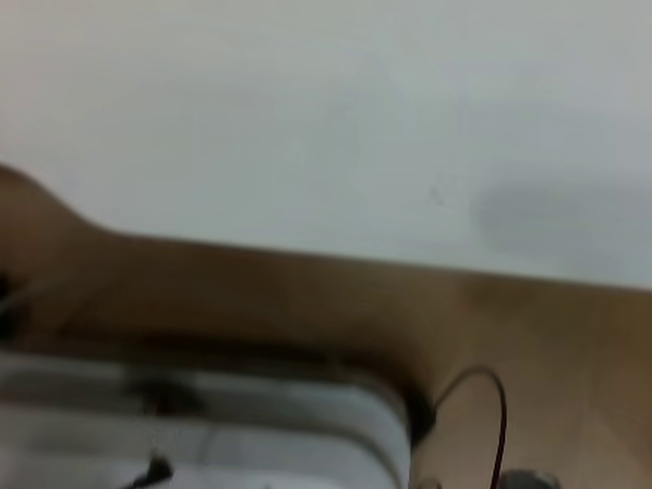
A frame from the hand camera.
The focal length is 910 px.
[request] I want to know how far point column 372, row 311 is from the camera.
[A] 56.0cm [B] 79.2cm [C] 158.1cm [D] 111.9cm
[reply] D
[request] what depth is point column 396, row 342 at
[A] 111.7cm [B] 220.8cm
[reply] A
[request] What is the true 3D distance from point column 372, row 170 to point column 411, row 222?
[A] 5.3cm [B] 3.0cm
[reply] B
